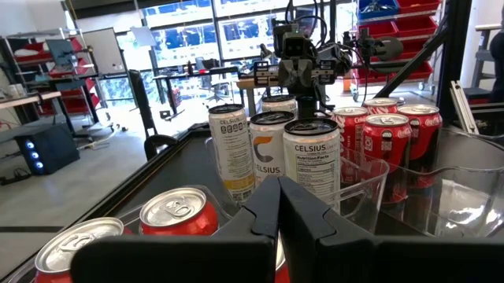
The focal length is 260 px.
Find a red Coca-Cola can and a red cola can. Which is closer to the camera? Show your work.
Red Coca-Cola can: pixel (179, 213), depth ≈ 23.1 cm
Red cola can: pixel (387, 129), depth ≈ 35.5 cm
Compare the depths: 23.1 < 35.5
Answer: red Coca-Cola can
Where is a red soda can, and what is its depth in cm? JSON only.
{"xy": [55, 255], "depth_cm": 18.5}
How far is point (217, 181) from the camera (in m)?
0.520
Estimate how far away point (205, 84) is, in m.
3.972
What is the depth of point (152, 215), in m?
0.233
